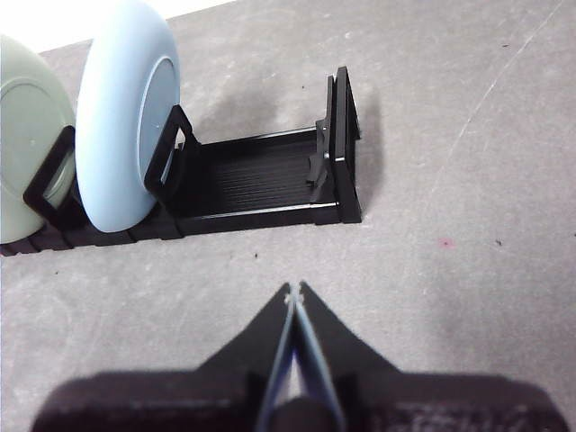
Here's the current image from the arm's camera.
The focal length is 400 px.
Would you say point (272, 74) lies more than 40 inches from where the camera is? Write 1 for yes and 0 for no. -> 0
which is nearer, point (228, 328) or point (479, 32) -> Point (228, 328)
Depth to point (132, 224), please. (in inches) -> 14.4 inches
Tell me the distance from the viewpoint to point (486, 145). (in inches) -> 14.3 inches
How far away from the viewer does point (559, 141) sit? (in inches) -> 13.6 inches
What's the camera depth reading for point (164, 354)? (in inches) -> 12.8 inches
